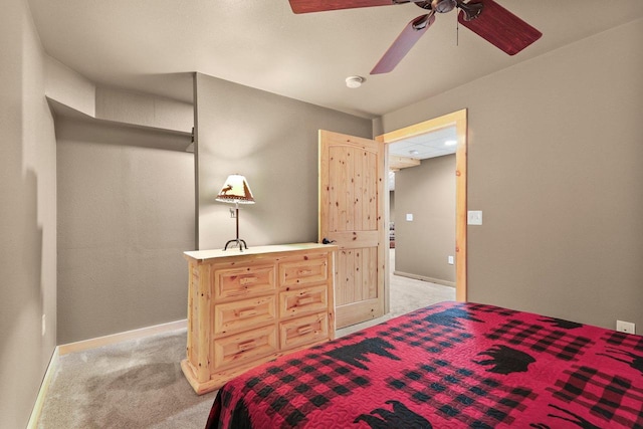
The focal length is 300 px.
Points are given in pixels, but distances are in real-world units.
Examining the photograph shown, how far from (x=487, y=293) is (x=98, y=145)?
12.8 ft

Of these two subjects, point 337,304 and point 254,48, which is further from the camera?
point 337,304

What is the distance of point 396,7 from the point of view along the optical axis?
70.2 inches

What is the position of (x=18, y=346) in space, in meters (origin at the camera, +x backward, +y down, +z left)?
(-1.50, 0.66, 1.52)

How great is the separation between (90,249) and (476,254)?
3.63 meters

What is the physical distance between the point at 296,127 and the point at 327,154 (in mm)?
432

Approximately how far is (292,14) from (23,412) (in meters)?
2.68

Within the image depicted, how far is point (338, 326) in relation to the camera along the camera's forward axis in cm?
331

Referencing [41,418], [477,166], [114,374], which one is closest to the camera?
[41,418]

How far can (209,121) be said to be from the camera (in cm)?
262

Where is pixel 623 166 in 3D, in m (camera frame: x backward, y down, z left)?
(-2.01, -0.33, -2.04)

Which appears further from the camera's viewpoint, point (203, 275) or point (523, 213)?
point (523, 213)

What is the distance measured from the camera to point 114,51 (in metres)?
2.24

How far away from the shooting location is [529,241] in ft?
8.04

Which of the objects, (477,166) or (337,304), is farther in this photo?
(337,304)

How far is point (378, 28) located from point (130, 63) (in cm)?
197

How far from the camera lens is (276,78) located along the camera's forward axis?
8.86ft

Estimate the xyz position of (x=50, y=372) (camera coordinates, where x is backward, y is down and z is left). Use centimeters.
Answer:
(-225, 119, 205)

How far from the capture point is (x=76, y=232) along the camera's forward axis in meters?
2.75

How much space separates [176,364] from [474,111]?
347 cm

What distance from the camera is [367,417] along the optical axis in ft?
2.65

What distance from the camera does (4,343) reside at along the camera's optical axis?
1.29m

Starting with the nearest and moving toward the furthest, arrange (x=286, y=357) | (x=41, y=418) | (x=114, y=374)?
1. (x=286, y=357)
2. (x=41, y=418)
3. (x=114, y=374)
